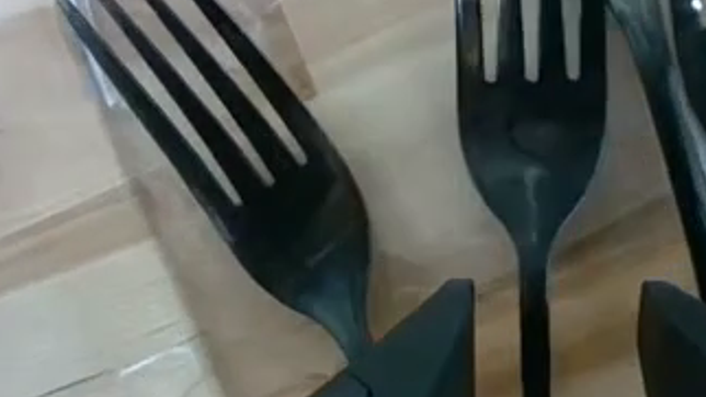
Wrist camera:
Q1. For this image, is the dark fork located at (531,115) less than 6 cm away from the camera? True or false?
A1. false

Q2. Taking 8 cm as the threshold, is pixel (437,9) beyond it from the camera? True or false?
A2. true

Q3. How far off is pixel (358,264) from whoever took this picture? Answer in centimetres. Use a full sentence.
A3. Pixel (358,264) is at a depth of 12 cm.

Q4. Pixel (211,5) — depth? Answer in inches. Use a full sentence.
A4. In this image, the depth of pixel (211,5) is roughly 5 in.

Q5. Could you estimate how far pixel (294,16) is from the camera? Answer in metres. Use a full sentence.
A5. Pixel (294,16) lies at roughly 0.13 m from the camera.

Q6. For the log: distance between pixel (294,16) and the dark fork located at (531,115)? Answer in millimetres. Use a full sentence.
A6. Measured in 3D, the distance from pixel (294,16) to the dark fork located at (531,115) is 45 mm.

